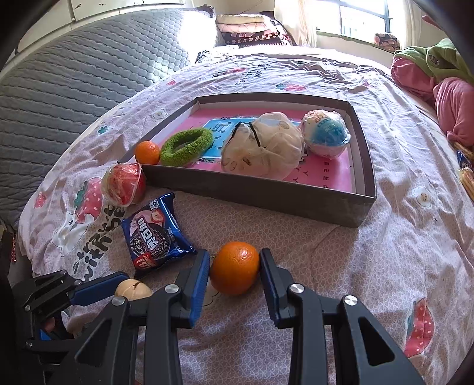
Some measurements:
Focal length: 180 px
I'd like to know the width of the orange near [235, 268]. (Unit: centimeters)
Roughly 3.0 centimeters
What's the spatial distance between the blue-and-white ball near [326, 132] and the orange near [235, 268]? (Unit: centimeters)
Roughly 14.5 centimeters
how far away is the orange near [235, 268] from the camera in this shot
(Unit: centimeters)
Roughly 10.4 centimeters
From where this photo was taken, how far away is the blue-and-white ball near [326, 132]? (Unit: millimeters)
Roughly 148 millimeters
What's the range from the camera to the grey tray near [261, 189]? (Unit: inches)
Roughly 5.7 inches
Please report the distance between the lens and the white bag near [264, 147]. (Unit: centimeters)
Roughly 15.2 centimeters
